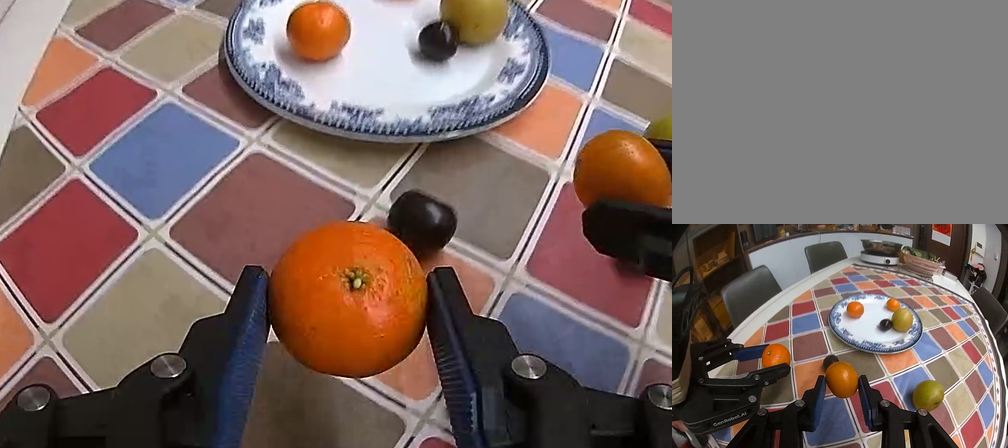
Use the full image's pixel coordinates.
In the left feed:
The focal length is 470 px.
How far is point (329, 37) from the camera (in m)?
0.275
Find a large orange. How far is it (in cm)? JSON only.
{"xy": [350, 308], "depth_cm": 10.2}
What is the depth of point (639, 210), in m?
0.108
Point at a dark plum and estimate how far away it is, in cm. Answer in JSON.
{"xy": [422, 220], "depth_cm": 19.4}
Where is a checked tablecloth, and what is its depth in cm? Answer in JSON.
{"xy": [171, 154], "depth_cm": 24.6}
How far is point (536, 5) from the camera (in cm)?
35.7
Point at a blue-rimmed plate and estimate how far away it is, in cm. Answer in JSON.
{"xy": [353, 120], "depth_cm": 24.5}
